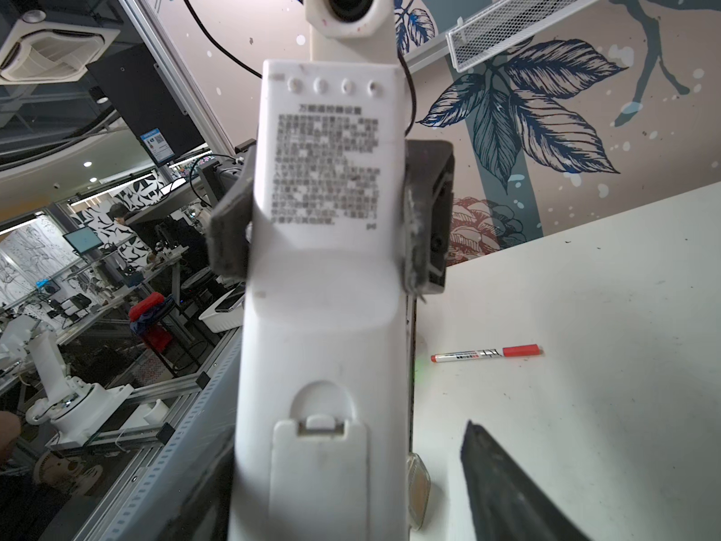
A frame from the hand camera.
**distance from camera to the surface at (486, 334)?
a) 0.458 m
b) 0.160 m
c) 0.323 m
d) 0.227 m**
a)

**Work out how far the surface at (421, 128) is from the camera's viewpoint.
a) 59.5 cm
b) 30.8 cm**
a)

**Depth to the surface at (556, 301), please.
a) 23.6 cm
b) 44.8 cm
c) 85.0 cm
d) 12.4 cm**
b)

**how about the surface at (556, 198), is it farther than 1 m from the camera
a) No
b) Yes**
a)

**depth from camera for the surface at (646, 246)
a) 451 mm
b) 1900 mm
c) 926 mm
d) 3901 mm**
a)

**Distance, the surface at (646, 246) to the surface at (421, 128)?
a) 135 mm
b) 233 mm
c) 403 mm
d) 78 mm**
c)

